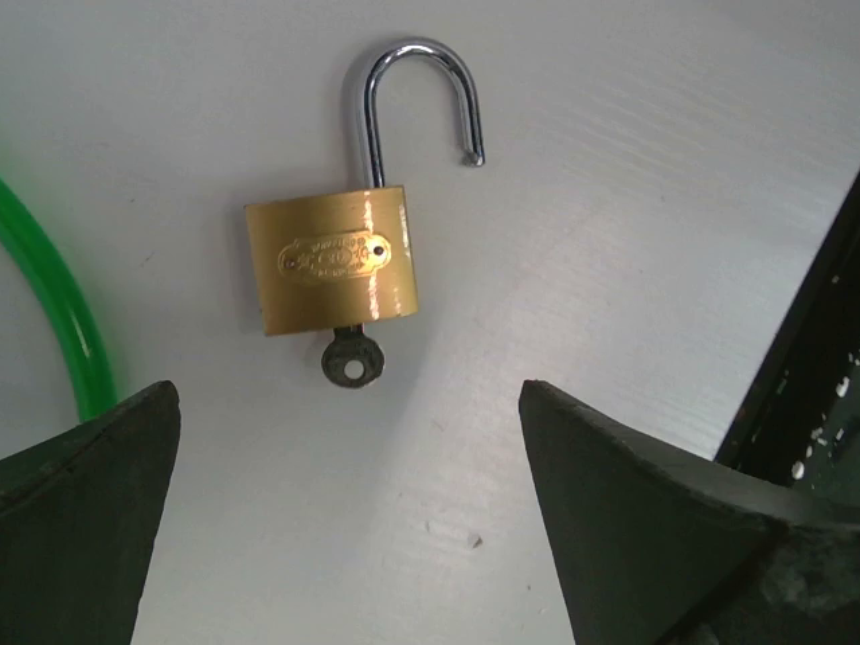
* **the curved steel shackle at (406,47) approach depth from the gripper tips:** 9.5 cm
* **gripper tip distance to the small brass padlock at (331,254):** 4.2 cm
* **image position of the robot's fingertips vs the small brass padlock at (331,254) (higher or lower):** lower
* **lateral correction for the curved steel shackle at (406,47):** right
